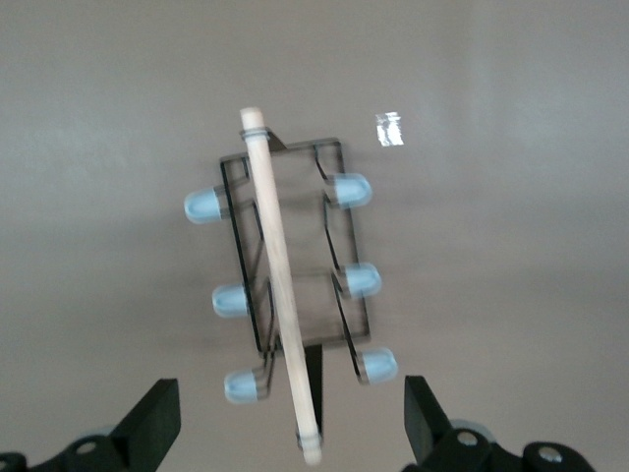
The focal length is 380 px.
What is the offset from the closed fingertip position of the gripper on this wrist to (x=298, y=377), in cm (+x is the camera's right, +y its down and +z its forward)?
(-0.3, 3.1, 9.6)

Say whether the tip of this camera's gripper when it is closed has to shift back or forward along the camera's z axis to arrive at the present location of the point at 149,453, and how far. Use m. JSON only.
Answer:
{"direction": "back", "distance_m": 0.041}

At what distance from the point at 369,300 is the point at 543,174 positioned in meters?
0.236

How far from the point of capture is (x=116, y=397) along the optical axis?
46.1 cm

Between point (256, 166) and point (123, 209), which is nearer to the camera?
point (256, 166)

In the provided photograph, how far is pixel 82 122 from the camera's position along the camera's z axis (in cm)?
40.4

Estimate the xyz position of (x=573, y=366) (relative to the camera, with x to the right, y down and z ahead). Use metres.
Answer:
(0.305, 0.150, 0.450)

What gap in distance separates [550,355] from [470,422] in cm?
12.5

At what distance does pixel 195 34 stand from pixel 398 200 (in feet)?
0.896

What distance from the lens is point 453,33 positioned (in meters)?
0.387

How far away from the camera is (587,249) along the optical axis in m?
0.425

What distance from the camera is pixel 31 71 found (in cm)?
39.5

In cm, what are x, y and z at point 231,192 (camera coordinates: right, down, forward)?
(-9.4, -5.2, 41.6)

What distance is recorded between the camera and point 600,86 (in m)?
0.395

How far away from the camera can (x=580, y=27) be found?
385 mm

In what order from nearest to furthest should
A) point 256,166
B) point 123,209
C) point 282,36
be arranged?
point 256,166
point 282,36
point 123,209

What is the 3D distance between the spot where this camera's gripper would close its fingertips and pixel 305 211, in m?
0.272

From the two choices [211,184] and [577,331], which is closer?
[211,184]

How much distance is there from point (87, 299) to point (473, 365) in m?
0.459

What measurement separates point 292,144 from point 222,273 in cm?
16.4

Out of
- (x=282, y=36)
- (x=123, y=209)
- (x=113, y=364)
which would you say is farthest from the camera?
(x=113, y=364)

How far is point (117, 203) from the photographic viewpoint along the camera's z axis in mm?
419

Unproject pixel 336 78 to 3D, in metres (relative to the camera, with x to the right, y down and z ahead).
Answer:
(0.020, -0.169, 0.395)

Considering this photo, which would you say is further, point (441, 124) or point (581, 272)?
point (581, 272)

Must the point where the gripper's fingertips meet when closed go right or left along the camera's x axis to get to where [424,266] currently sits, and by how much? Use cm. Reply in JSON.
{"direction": "right", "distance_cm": 13.1}

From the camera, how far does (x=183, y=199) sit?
0.418 metres

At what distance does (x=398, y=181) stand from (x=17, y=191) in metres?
0.420
